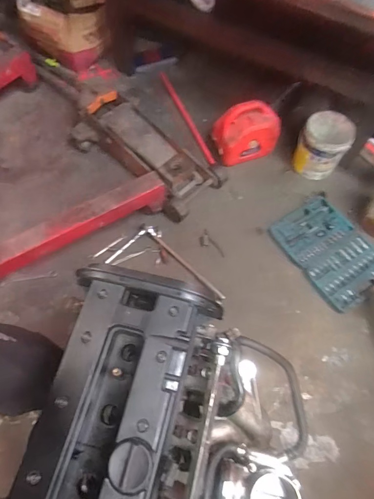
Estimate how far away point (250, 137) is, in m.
1.321
